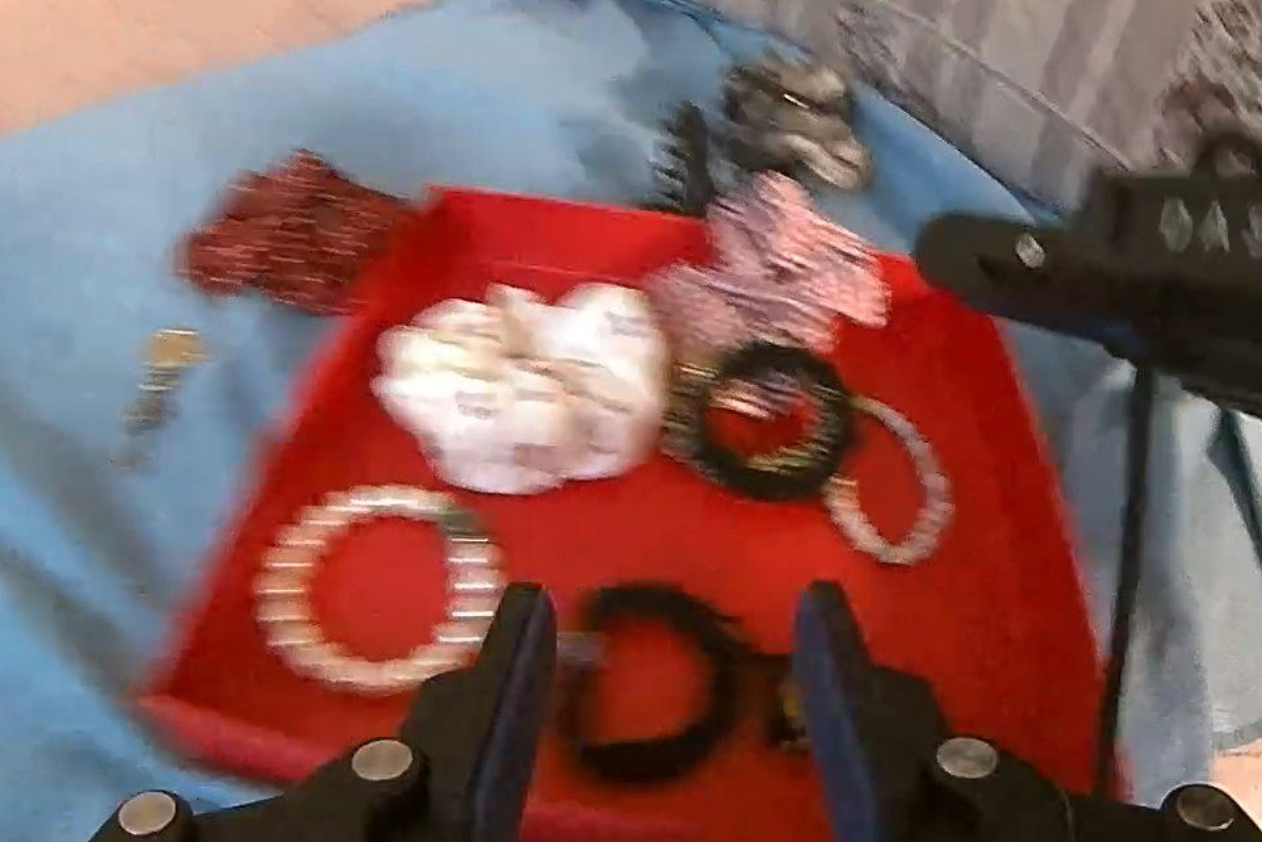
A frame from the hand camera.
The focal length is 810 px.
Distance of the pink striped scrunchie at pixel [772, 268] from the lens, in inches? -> 12 in
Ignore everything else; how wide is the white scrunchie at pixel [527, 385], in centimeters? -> 9 cm
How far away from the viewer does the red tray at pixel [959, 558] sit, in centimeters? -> 25 cm
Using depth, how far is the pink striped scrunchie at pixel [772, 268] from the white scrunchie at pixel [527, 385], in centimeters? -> 11 cm
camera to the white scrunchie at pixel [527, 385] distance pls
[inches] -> 9 in
